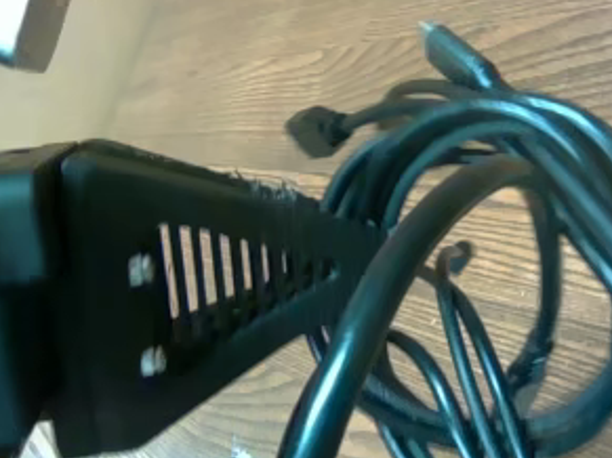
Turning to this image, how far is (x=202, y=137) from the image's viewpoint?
2.481ft

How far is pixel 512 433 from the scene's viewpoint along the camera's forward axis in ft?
0.51

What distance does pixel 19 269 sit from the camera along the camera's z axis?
0.390ft

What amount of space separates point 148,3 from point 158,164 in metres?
0.95

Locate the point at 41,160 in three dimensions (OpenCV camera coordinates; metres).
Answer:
(-0.051, -0.013, 0.129)

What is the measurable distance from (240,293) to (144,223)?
0.099 feet

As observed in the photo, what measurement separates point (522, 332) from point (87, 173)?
0.30 metres

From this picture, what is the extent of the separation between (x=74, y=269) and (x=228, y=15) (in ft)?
2.44

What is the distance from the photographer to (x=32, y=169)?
0.12 m

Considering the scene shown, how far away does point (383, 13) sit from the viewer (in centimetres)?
59.2

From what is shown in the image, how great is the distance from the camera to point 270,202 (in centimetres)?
15.7

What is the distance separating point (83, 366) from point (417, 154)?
89mm

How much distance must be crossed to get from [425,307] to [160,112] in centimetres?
53.8

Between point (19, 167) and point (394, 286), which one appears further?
point (19, 167)

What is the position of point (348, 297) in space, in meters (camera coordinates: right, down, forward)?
(0.010, 0.017, 0.171)

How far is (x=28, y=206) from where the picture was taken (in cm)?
11.8

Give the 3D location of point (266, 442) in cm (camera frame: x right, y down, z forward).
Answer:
(-3.0, 15.7, 49.7)

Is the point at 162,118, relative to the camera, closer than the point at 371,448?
No

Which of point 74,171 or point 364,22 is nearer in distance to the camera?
point 74,171

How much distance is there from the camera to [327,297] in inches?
6.62

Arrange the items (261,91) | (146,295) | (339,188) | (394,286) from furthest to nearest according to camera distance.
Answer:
(261,91) > (339,188) > (146,295) > (394,286)

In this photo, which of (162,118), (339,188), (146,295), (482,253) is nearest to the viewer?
(146,295)

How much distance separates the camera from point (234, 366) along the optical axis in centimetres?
15.9
